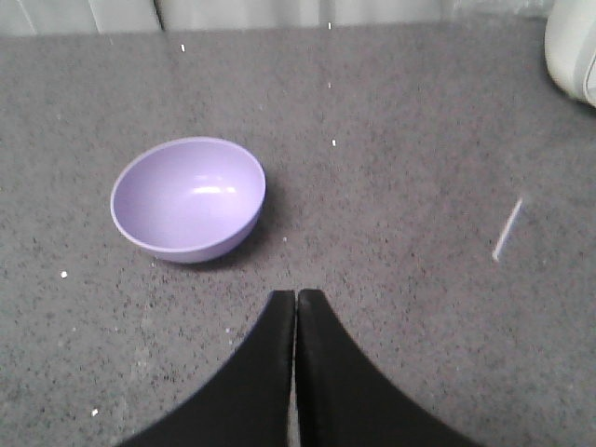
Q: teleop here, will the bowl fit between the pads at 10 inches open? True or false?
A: true
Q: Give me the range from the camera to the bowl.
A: about 18.0 inches
